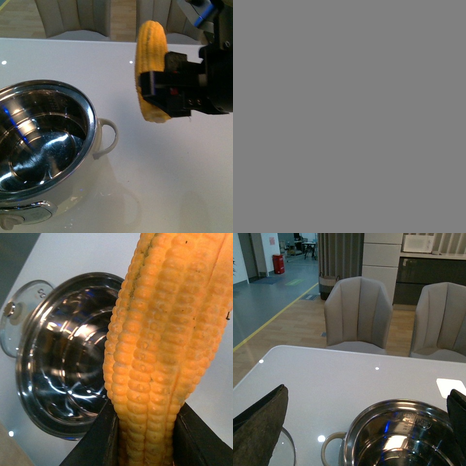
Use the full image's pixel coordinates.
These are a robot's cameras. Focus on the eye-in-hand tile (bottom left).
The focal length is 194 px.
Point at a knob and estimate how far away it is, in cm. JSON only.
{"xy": [9, 308], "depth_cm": 52.5}
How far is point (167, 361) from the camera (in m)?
0.07
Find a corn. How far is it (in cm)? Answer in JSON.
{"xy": [166, 339], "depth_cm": 6.9}
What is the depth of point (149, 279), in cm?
7.1
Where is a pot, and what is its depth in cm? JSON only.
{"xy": [65, 364], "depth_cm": 38.5}
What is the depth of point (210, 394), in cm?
30.6
